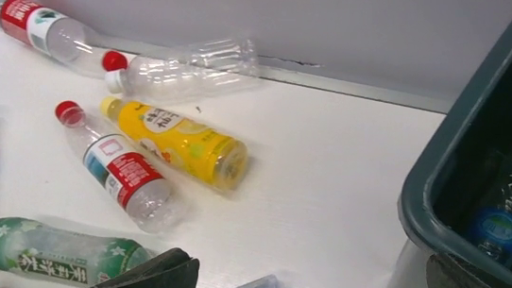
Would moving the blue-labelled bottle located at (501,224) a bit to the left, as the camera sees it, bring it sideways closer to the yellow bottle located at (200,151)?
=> yes
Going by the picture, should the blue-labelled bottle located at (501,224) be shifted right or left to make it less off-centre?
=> left
